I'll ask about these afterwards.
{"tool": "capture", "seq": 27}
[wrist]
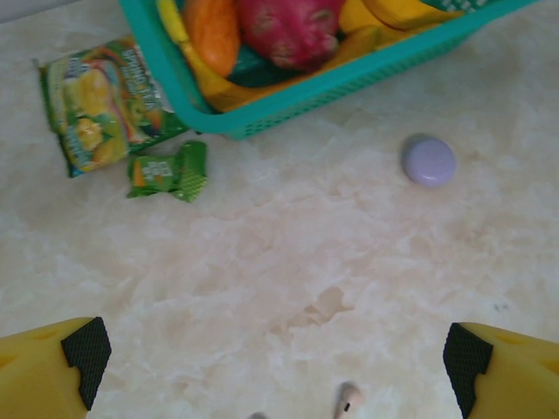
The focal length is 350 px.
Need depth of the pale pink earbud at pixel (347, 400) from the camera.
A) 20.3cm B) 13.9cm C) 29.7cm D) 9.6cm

C

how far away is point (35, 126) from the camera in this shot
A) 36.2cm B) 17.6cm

A

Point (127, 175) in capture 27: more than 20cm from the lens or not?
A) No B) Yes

B

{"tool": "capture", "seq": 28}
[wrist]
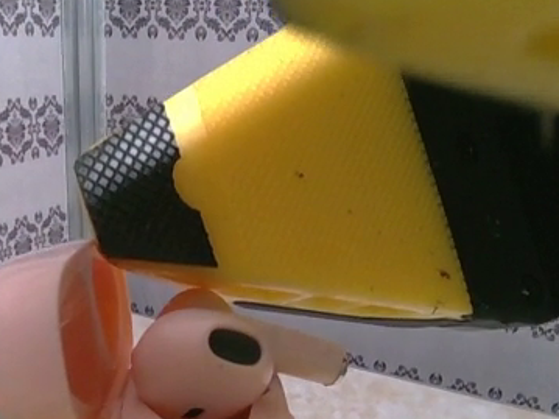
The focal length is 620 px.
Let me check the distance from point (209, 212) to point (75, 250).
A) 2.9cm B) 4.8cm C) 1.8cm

C

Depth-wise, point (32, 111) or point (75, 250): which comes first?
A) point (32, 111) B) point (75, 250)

B

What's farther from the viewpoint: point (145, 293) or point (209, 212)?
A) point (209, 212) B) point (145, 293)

B

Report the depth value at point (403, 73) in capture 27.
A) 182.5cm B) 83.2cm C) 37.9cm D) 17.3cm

C

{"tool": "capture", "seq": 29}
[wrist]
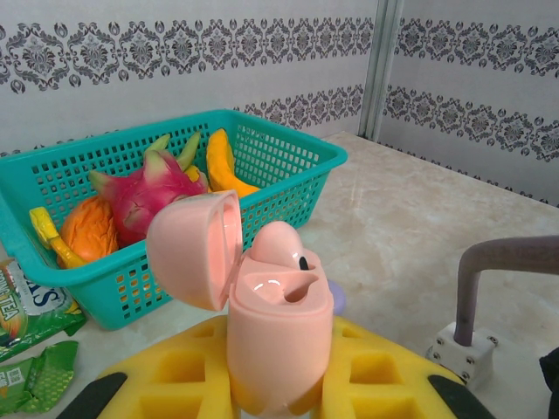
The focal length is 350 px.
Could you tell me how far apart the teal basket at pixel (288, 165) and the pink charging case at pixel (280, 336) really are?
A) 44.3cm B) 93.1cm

A

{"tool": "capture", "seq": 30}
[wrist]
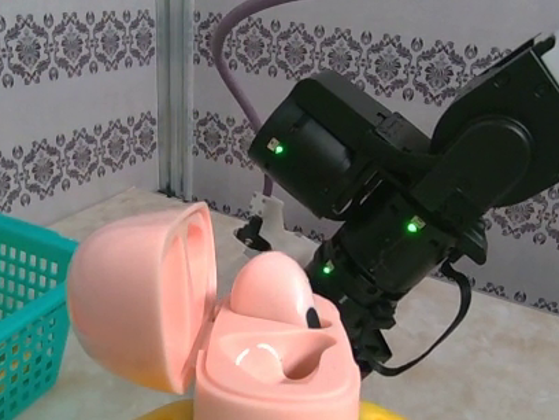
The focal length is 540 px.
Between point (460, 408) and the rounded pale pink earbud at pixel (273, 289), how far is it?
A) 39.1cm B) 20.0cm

A

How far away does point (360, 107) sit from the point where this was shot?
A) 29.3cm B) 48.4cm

A

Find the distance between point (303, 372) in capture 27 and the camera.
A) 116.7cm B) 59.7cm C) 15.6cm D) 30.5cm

D

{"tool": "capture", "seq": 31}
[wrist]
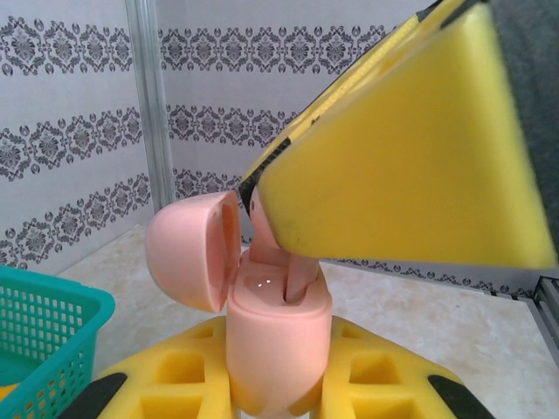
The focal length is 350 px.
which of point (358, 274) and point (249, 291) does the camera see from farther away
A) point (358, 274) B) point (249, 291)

A

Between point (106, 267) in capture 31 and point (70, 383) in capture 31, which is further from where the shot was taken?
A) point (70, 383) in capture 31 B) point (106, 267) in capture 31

B

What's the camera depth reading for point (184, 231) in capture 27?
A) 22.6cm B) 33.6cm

B

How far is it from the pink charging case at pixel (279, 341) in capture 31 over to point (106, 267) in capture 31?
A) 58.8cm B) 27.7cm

A

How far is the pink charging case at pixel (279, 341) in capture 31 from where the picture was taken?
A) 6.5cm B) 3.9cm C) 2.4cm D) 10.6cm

A

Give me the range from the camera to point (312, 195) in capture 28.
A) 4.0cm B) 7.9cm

B

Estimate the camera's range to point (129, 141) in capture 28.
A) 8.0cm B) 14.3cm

A

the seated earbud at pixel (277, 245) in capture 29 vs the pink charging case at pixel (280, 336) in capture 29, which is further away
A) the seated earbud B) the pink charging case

A

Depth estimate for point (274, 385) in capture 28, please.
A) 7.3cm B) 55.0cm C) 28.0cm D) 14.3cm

A

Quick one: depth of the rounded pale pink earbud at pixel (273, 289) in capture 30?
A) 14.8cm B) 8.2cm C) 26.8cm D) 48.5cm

B

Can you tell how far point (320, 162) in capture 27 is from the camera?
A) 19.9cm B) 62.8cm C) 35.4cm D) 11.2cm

C

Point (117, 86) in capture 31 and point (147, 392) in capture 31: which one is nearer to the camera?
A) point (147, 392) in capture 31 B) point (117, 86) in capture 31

A

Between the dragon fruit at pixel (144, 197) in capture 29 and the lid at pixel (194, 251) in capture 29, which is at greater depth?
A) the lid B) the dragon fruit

B

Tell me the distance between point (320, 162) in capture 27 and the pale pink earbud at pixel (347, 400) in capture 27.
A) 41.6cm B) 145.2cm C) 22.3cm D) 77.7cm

C

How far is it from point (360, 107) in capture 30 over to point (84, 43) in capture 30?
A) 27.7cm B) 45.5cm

B

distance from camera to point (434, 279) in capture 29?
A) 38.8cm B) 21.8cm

A

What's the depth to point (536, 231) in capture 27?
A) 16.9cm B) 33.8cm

B

